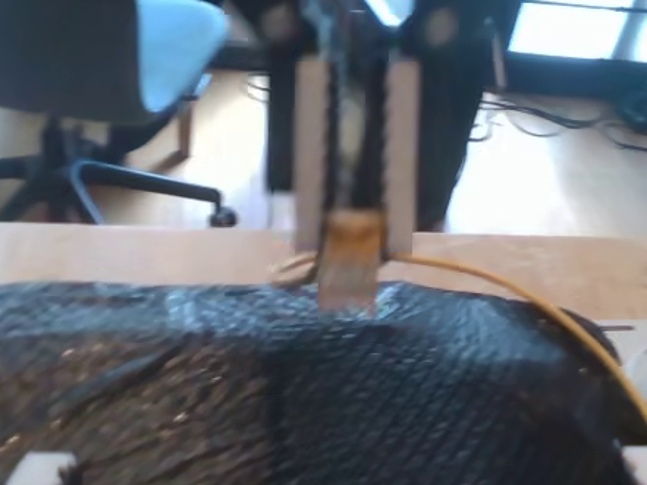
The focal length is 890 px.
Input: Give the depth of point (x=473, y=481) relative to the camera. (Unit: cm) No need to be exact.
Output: ~45 cm.
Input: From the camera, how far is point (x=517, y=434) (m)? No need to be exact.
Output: ~0.48 m.
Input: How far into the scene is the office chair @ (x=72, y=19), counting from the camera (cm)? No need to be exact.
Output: ~117 cm.
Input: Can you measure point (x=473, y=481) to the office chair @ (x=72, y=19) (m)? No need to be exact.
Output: ~0.92 m.
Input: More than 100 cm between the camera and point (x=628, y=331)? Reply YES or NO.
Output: NO.
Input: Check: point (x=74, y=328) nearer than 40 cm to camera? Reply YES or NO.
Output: NO.
